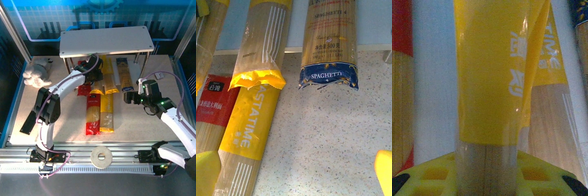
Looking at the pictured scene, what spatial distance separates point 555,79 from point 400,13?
155 mm

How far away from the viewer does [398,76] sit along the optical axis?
0.128 metres

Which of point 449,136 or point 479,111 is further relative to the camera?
point 449,136

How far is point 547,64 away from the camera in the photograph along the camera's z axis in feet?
0.513

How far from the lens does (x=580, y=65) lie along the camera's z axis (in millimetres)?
202

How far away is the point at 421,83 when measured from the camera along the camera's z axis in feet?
0.501

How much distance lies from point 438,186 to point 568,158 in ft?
0.435

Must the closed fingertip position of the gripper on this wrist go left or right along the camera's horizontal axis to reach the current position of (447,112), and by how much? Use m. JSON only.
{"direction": "left", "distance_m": 0.039}

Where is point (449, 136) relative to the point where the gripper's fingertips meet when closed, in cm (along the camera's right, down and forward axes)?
(-3.6, 0.3, 6.1)

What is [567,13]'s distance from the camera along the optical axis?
0.685 feet

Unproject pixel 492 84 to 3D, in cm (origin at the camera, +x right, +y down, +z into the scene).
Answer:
(0.1, -0.5, 5.5)

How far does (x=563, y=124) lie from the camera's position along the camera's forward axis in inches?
6.07

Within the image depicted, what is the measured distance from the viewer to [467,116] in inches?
2.20

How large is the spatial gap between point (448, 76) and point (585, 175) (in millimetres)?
162

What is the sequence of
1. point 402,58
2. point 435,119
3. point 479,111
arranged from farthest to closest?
1. point 435,119
2. point 402,58
3. point 479,111

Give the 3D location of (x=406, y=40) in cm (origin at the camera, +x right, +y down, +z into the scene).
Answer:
(-7.4, -5.1, 13.6)

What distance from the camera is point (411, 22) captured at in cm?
14.7

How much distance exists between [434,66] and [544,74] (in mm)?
109

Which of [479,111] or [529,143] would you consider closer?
[479,111]

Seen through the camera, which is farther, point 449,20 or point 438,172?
point 449,20

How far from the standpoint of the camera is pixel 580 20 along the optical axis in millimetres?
199

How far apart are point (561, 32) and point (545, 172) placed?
191 millimetres

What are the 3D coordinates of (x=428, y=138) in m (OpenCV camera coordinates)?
(-0.059, 0.039, 0.148)

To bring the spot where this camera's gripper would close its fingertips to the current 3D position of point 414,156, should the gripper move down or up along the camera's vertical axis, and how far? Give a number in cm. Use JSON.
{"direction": "down", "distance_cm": 2.0}

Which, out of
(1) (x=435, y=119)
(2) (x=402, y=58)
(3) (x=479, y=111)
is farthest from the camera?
(1) (x=435, y=119)

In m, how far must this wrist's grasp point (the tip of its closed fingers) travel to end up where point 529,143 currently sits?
0.069

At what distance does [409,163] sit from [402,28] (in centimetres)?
11.5
